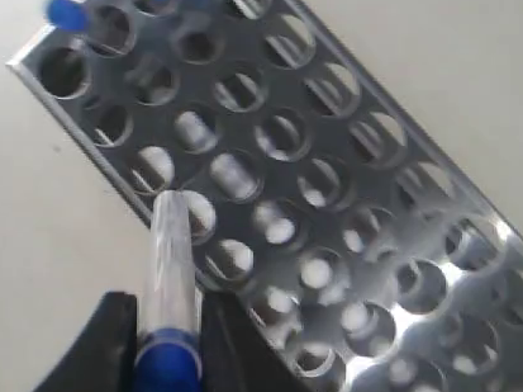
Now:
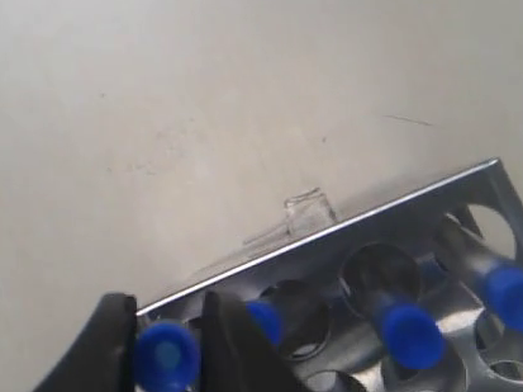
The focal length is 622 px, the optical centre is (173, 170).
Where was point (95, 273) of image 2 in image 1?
[8, 109]
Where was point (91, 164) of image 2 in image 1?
out of view
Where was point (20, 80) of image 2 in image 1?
out of view
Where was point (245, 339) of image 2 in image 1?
on the gripper
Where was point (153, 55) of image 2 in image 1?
out of view
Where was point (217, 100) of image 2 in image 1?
out of view
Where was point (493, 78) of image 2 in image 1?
out of view
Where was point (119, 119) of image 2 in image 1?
out of view
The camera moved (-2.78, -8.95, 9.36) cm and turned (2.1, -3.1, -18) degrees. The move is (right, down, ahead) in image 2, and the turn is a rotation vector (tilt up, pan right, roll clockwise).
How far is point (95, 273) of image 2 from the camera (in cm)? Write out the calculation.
Match in image 1: (8, 109)
Lens distortion: small
Without the rotation = (8, 109) rotated by (-2.1, 3.1, 18) degrees = (66, 90)
Disparity in y = 90 - 273 = -183 px
Pixels from centre = 90 - 170 = -80 px
Depth = (focal length × move down - pixels from centre × move ahead) / disparity = (622 × (-8.95) - (-80) × 9.36) / (-183) = (-5566.9 - (-748.8)) / (-183) = -4818.1 / (-183) = 26.3 cm
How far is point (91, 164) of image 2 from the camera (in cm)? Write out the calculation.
Match in image 1: out of view, so can't triangulate
Estimated depth ≈ 27.2 cm
